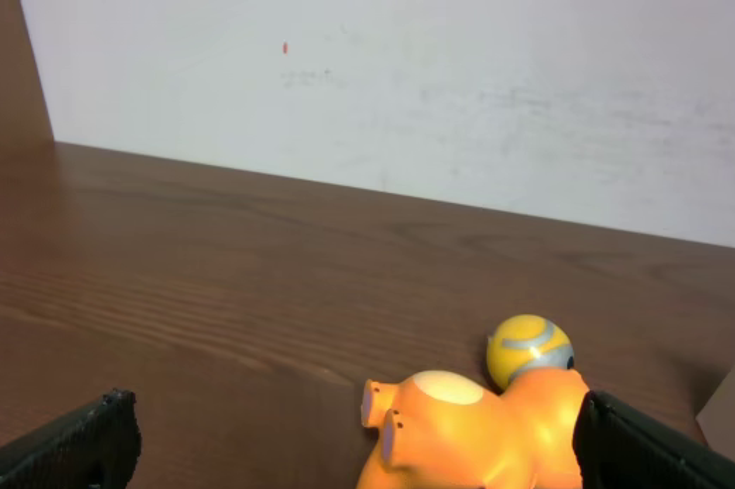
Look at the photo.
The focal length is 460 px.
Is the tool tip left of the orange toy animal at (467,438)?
yep
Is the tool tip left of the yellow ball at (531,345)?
yep
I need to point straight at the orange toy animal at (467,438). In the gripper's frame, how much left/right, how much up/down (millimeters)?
57 mm to the right, 104 mm down
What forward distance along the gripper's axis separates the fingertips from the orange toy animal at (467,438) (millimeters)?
88 mm
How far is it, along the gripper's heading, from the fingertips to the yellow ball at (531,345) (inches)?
6.8 in
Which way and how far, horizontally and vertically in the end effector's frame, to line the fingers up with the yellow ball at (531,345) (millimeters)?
119 mm to the right, 113 mm down
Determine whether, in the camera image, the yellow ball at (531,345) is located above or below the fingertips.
above
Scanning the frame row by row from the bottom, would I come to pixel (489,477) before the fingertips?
yep
